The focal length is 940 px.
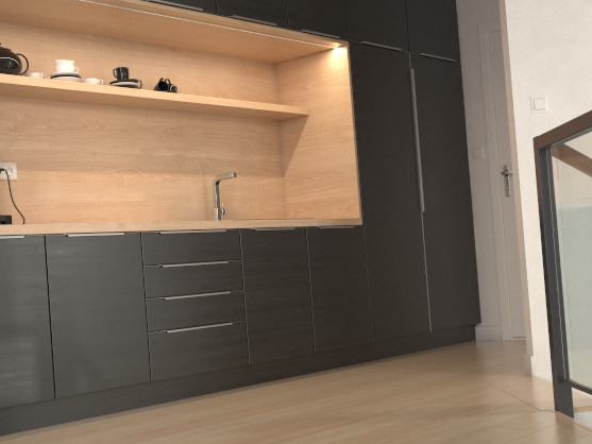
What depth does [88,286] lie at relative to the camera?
13.5 ft

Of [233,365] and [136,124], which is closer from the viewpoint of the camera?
[233,365]

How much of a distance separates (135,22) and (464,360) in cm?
253

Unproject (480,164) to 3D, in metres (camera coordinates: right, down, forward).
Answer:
(1.26, -0.39, 6.37)

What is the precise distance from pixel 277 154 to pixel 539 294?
2137 millimetres

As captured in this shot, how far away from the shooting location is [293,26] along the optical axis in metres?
5.24

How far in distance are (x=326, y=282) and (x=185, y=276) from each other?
3.34 ft

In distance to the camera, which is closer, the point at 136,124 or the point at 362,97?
the point at 136,124

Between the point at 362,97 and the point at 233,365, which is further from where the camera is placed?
the point at 362,97

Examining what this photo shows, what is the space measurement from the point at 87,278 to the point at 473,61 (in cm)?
339

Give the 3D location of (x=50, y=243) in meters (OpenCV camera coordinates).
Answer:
(-1.03, 0.09, 4.00)

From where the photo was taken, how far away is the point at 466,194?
251 inches

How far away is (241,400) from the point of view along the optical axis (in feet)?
14.1

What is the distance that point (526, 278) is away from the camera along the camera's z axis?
172 inches

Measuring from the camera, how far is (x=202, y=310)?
4.58m

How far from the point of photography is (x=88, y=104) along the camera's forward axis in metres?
4.92

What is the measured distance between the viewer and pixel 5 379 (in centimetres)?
380

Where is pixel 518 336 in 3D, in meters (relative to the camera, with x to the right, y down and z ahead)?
(1.47, 0.76, 6.19)

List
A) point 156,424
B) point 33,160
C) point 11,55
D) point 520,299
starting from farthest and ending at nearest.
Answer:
point 520,299 > point 33,160 > point 11,55 > point 156,424

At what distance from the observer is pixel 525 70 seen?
441cm

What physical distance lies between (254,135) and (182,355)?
1777 millimetres

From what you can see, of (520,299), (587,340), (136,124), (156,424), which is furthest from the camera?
(520,299)

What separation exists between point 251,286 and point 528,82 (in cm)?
170
